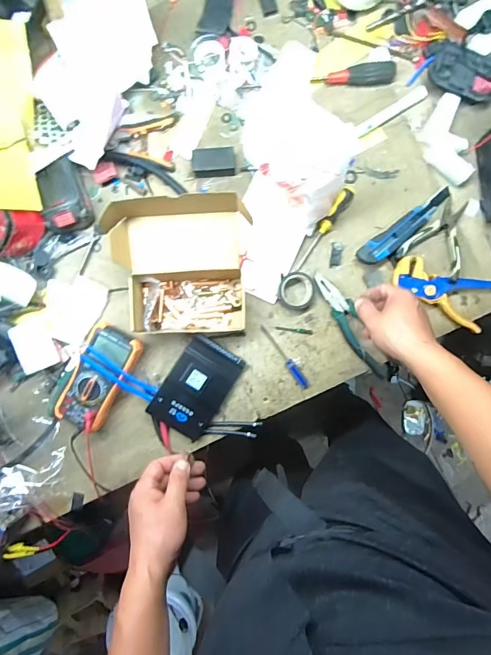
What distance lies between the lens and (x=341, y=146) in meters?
0.499

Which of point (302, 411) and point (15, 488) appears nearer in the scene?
point (15, 488)

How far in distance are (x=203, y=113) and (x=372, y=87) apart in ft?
0.952

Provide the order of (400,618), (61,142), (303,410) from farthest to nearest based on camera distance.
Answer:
(303,410), (61,142), (400,618)

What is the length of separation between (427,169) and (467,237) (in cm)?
13.5

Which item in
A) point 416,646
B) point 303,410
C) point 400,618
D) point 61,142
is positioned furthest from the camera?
point 303,410

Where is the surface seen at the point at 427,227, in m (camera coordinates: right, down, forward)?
(0.302, -0.166, 0.638)

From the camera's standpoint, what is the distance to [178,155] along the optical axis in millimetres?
670

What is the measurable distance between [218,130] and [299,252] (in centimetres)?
25.5

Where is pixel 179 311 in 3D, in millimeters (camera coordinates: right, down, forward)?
(-113, -27, 660)

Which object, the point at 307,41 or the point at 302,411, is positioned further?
the point at 302,411

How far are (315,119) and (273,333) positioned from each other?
32.8cm

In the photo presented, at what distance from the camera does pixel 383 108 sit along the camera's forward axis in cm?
65.4

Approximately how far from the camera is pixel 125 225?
59.2cm

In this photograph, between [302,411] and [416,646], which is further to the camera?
[302,411]

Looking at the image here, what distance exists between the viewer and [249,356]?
0.667 meters

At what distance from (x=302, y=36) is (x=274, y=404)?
2.076ft

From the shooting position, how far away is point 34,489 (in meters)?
0.653

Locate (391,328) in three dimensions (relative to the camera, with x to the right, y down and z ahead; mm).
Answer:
(190, 1, 503)

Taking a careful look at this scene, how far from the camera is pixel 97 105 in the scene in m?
0.635

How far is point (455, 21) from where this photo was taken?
643 millimetres

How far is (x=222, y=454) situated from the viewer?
4.500 ft

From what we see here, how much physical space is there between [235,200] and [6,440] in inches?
21.83
